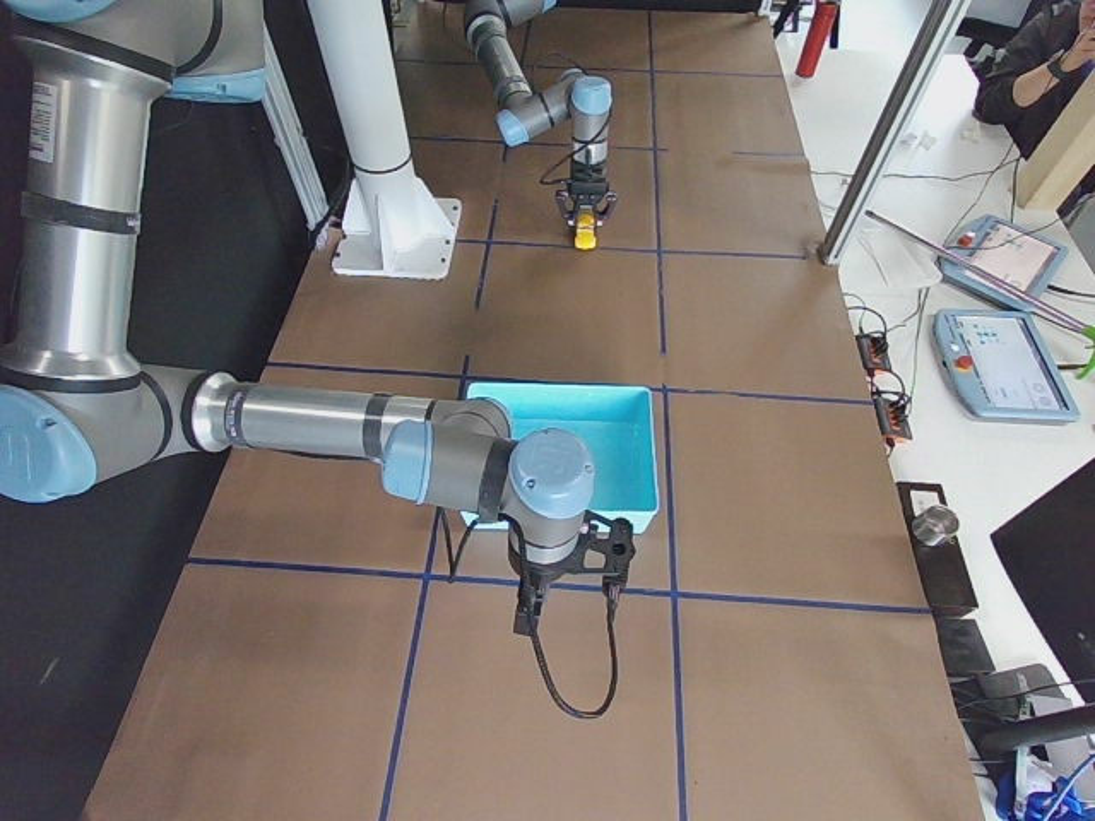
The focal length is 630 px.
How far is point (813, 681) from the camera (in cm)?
93.3
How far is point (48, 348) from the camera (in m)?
0.576
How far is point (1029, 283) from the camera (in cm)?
149.7
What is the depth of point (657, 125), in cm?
176.6
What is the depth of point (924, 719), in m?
0.905
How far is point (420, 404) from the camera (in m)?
0.712
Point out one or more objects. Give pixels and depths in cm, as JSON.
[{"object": "black monitor corner", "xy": [1049, 546], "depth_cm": 89.8}, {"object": "silver metal cup", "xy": [931, 525], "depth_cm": 108.3}, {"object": "red fire extinguisher", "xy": [808, 64], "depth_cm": 208.7}, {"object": "aluminium frame post", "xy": [941, 26], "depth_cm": 101.6}, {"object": "silver metal rod", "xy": [984, 272], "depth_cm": 150.7}]
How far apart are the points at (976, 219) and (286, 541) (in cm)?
182.7
